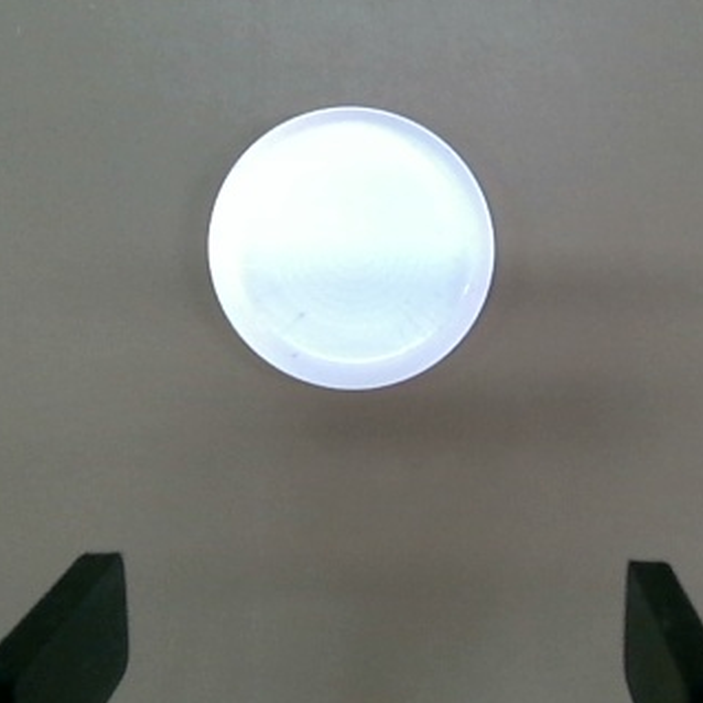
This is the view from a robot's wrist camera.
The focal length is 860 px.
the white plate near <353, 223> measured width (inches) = 7.2
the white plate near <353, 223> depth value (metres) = 0.563
